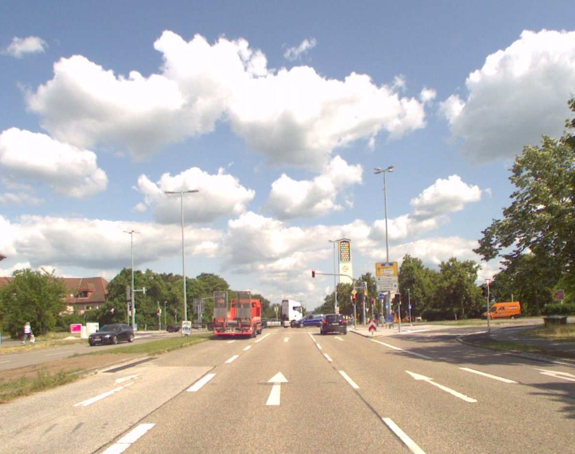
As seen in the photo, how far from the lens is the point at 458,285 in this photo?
239 feet

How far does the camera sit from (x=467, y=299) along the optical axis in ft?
240

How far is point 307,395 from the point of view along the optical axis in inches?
341

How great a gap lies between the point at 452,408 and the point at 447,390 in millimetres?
1820

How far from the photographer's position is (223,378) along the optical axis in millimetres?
11396

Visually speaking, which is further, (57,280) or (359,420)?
(57,280)

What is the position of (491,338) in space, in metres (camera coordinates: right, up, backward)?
(10.42, -5.65, -23.50)

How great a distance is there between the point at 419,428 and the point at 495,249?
21735 millimetres

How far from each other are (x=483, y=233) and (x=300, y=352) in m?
13.5

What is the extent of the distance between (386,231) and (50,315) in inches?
1380

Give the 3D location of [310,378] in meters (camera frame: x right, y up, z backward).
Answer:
(0.57, -3.61, -10.92)

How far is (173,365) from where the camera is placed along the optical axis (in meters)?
14.4

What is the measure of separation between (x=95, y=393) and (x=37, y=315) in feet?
124

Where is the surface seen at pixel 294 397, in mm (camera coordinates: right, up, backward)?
(131, -3162, -8478)

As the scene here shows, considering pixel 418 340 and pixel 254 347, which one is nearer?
pixel 254 347

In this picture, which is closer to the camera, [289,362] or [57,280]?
[289,362]

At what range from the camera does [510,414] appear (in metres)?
6.72

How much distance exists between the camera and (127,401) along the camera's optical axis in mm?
8193

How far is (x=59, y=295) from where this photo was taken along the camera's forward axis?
44.1 meters

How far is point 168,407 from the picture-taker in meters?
7.71

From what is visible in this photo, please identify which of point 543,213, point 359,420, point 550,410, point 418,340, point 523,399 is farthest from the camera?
point 418,340

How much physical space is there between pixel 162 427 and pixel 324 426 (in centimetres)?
225

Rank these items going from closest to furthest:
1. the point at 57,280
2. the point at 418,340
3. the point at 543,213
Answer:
the point at 543,213 → the point at 418,340 → the point at 57,280
